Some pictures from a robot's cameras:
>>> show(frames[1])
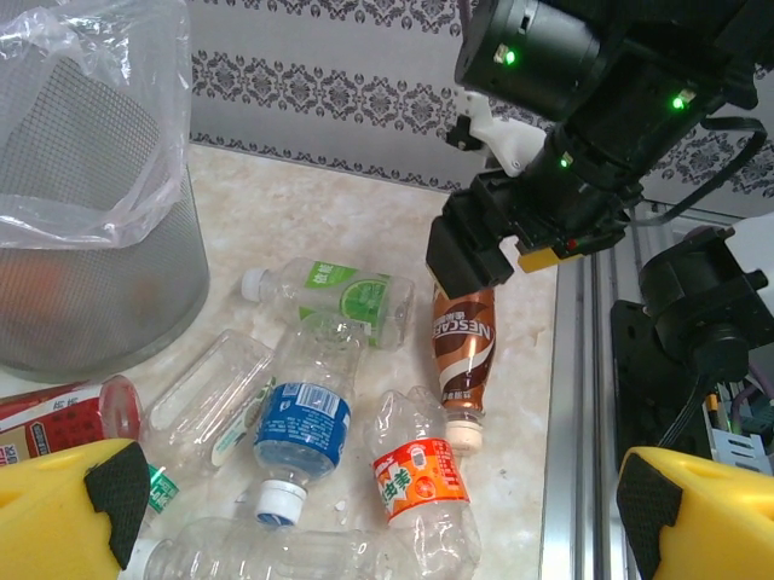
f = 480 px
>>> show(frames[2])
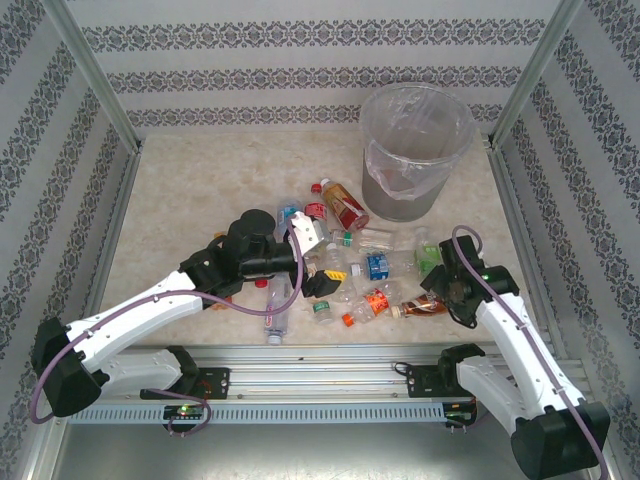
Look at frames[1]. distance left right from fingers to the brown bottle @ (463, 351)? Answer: Right: 7 centimetres.
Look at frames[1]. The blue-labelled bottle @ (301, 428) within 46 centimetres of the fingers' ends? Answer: Yes.
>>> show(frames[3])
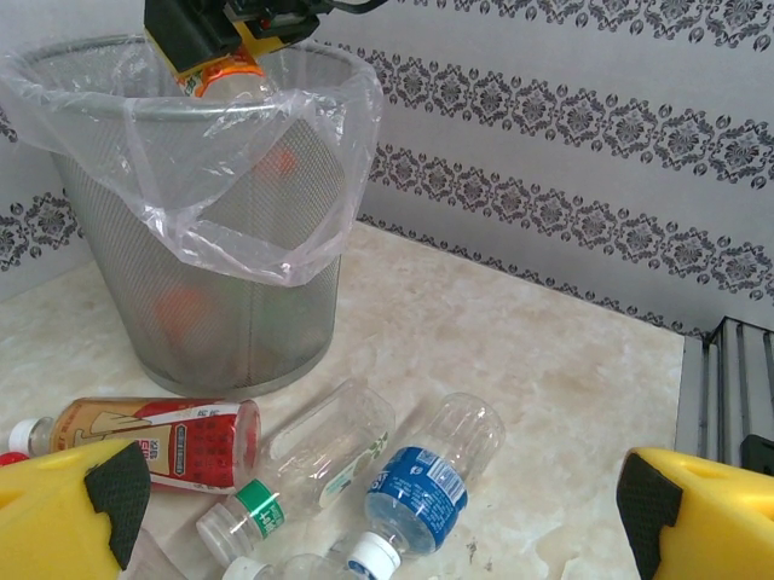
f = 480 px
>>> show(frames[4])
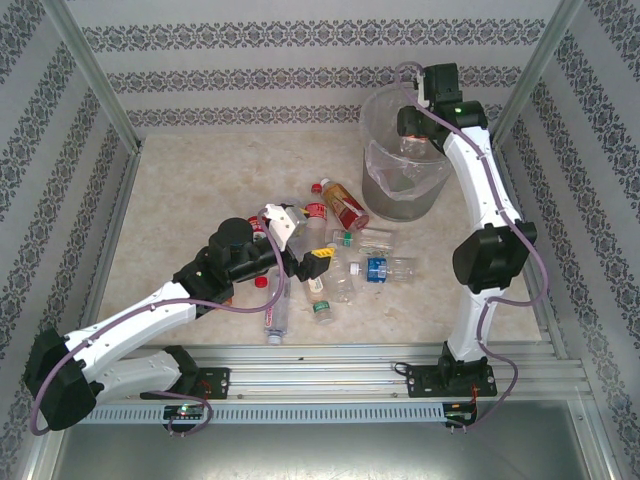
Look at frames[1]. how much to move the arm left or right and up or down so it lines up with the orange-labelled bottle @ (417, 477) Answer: Right: 2 centimetres, then down: 17 centimetres.
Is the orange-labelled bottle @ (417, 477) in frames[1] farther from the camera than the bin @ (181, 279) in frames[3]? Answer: No.
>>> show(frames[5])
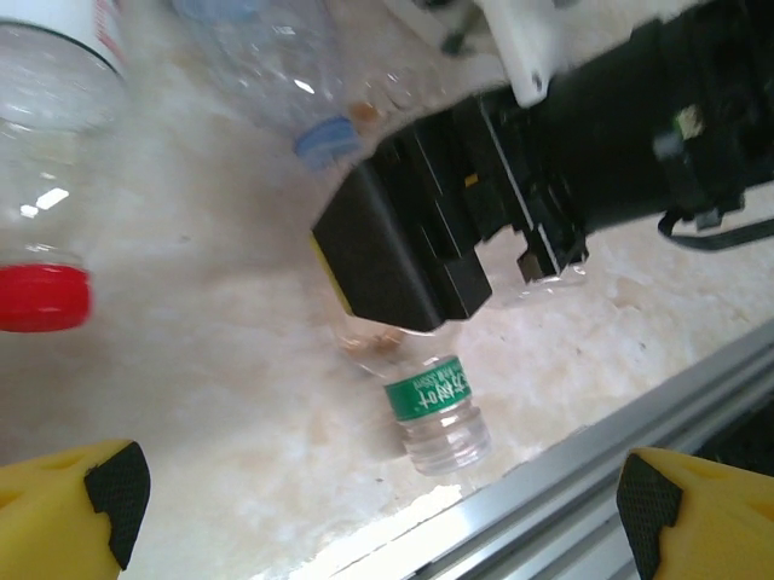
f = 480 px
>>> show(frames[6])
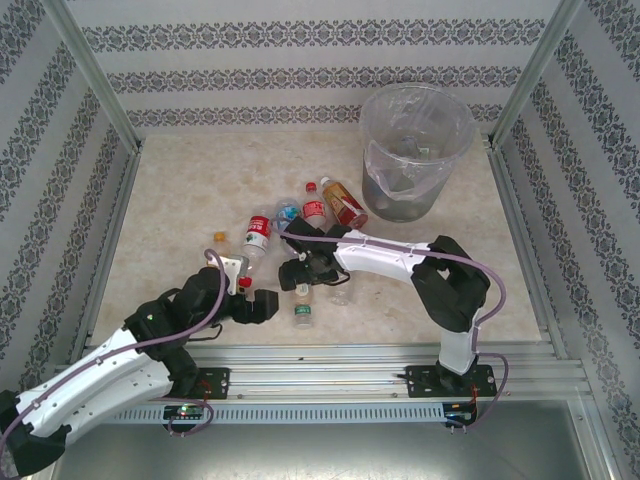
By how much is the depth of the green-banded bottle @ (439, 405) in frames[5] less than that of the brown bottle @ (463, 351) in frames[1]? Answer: 17 centimetres.
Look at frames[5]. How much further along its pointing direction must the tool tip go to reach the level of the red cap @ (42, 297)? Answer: Around 8 centimetres.
